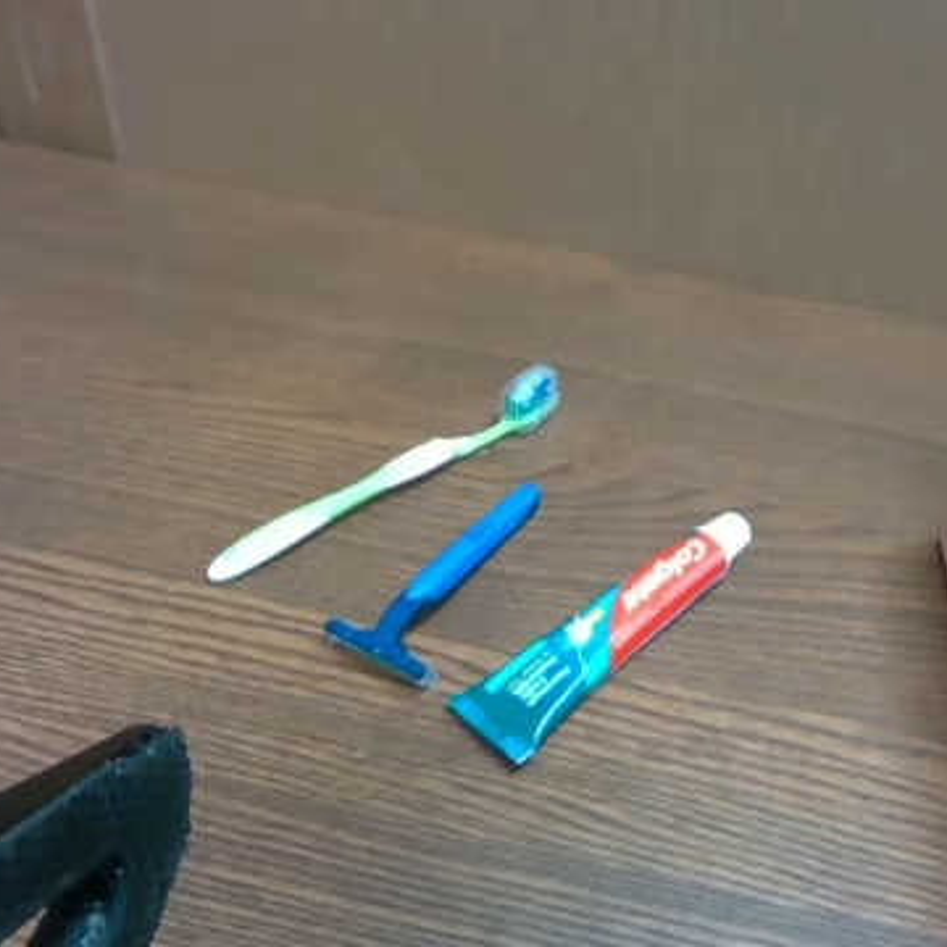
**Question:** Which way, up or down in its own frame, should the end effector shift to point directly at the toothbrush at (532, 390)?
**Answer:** In the end effector's frame, pointing straight at the toothbrush at (532, 390) requires the gripper to move down.

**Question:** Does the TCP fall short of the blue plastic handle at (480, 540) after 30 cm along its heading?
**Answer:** no

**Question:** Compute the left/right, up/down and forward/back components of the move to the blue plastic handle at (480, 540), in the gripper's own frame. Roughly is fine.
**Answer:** Shift 4 cm to the left, 10 cm down and 22 cm forward.

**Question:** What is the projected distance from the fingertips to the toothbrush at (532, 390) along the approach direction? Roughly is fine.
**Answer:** 32 cm from the fingertips.

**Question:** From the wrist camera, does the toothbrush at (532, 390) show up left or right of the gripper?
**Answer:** It's left for the toothbrush at (532, 390).

